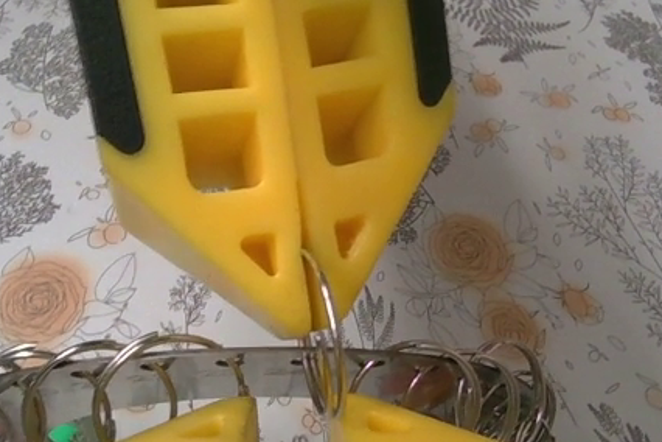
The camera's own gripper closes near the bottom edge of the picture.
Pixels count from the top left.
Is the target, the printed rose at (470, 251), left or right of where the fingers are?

Right.

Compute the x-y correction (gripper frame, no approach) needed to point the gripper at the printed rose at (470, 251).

8.8cm right, 7.6cm down.

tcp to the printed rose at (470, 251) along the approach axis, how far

18.0cm.

